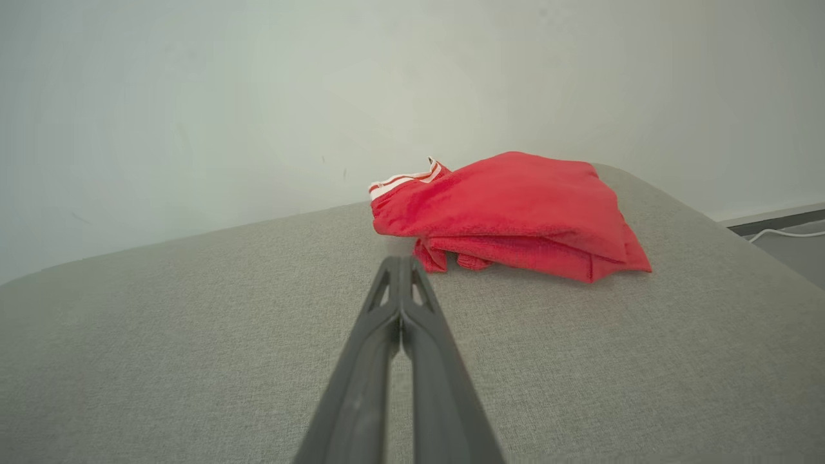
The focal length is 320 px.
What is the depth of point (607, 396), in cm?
18.5
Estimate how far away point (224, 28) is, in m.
0.466
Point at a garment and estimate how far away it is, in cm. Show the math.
Pixel: (515, 213)
Endpoints: (371, 206), (625, 221)
Size in pixels = sqrt((625 - 371)^2 + (221 - 206)^2) = 254 px
Physical size: about 20.8 cm
Depth = focal length * physical size / size in pixels = 320 * 20.8 / 254 = 26.2 cm
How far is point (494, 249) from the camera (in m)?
0.247
